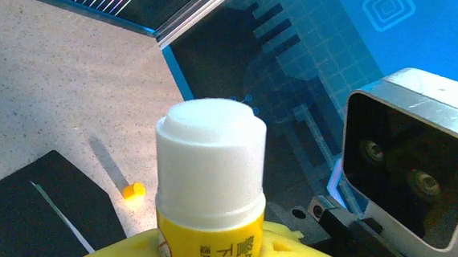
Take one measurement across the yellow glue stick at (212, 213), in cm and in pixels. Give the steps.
Physical span ≈ 2.2 cm
Opposite edges: (157, 213), (263, 213)
Span in the image = 263 − 157 = 106 px
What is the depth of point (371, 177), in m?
0.113
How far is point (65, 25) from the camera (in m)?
0.558
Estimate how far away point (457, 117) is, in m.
0.081
